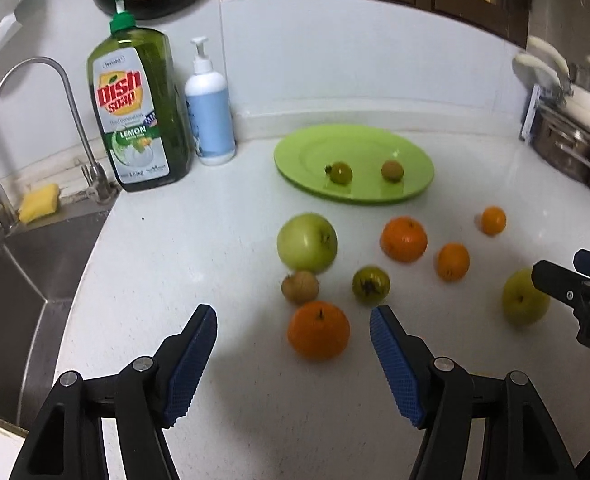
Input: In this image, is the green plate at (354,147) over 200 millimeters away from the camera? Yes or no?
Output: yes
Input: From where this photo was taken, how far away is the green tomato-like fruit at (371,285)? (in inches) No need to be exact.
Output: The green tomato-like fruit at (371,285) sits 8 inches from the camera.
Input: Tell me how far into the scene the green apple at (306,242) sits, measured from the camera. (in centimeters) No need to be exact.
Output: The distance from the camera to the green apple at (306,242) is 21 centimeters.
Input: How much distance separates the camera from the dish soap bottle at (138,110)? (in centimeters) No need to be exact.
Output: Looking through the camera, the dish soap bottle at (138,110) is about 27 centimeters away.
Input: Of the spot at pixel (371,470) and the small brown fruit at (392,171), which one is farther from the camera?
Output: Of the small brown fruit at (392,171) and the spot at pixel (371,470), the one farther from the camera is the small brown fruit at (392,171).
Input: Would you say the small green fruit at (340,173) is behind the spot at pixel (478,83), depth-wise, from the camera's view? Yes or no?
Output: no
